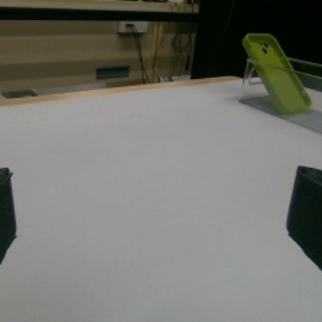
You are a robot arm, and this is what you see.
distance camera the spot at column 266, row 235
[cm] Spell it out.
Twenty-four centimetres
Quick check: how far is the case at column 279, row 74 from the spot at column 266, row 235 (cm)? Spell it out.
Thirty-two centimetres
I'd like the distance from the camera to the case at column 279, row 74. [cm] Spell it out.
Forty-eight centimetres
